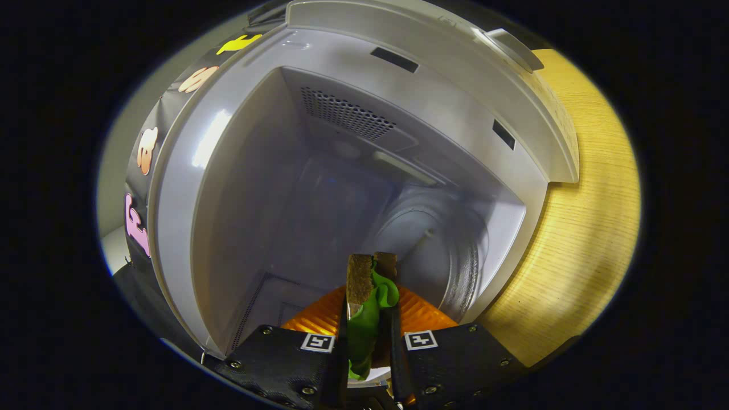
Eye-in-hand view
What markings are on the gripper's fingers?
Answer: Black and white square tags
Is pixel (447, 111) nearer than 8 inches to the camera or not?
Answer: Yes
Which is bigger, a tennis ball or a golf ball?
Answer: A tennis ball is bigger than a golf ball.
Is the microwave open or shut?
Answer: Open
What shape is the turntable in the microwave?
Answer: The turntable is round.
